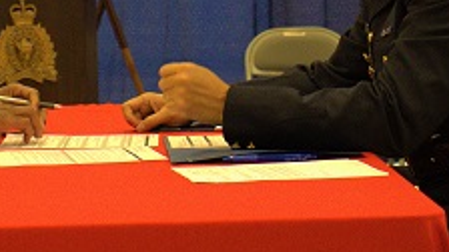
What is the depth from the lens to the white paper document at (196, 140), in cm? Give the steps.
Edge pixels: (164, 140), (225, 139)
True size across the view ≈ 9.8 cm
Size in the image = √((225 - 164)² + (140 - 139)²) = 61 px
Focal length ≈ 1320 px
Distance from the camera = focal length × true size / size in the image = 1320 × 9.8 / 61 = 212.1 cm
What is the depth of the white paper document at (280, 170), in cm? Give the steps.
Edge pixels: (181, 176), (374, 168)
True size across the view ≈ 25.0 cm
Size in the image = √((374 - 181)² + (176 - 168)²) = 193 px
Distance from the camera = focal length × true size / size in the image = 1320 × 25.0 / 193 = 171.0 cm
